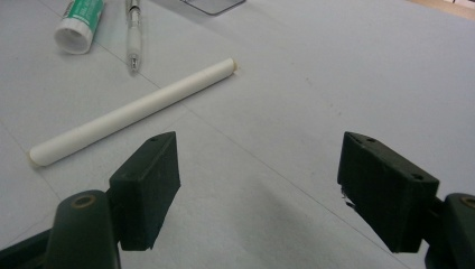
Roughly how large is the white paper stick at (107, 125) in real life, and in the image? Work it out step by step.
Real size ≈ 14.4 cm
Endpoints: (32, 160), (235, 67)
Size in the image = √((235 − 32)² + (160 − 67)²) = 223 px
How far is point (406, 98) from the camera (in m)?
0.19
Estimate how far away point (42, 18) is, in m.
0.24
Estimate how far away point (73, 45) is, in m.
0.20
